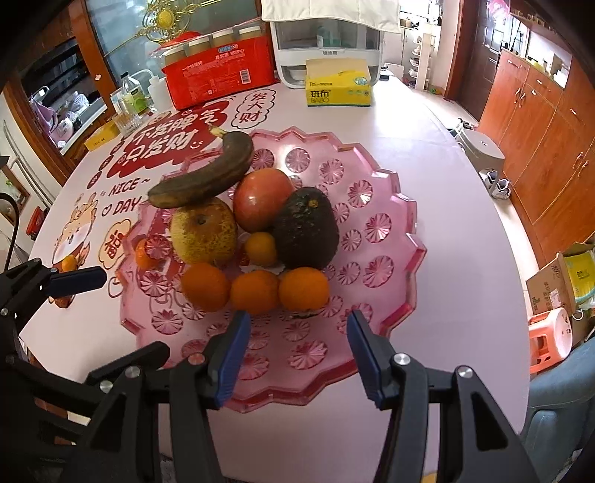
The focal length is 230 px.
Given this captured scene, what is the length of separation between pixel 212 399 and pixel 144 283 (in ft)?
0.541

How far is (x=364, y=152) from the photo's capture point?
0.669ft

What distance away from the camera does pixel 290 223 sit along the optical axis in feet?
0.553

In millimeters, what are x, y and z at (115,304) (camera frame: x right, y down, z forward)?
(-242, 65, 225)

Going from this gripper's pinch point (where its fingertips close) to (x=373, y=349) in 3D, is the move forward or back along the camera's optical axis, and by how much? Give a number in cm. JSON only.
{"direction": "back", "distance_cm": 4.7}

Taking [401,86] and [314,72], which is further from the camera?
[401,86]

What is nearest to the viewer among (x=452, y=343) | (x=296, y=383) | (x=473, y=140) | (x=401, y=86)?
(x=296, y=383)

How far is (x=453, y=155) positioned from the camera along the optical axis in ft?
0.984

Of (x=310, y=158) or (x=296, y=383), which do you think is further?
(x=310, y=158)

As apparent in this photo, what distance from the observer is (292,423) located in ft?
0.524

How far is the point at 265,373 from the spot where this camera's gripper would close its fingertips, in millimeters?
50

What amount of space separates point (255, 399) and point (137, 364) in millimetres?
70

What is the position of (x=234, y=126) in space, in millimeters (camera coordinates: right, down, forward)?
(-125, -254, 382)

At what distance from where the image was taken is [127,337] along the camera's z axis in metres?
0.204

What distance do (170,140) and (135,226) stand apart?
0.327 meters

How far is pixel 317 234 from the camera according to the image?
16.8 cm

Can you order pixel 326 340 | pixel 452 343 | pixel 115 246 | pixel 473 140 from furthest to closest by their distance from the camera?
pixel 473 140 → pixel 115 246 → pixel 452 343 → pixel 326 340

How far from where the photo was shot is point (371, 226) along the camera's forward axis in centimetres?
19.8

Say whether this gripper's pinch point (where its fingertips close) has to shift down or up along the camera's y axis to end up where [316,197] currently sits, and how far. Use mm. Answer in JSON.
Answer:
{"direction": "up", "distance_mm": 79}

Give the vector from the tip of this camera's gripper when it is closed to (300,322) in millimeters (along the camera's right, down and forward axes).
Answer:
(1, 18, 52)

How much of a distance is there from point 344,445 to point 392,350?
142 mm

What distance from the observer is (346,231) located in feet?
0.710

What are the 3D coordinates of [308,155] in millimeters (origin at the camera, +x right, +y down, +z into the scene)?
(12, -113, 239)

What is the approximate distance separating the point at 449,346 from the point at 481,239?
0.148 meters

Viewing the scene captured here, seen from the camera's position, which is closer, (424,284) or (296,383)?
(296,383)

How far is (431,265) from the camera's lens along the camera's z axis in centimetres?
21.7

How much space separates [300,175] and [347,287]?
138 mm
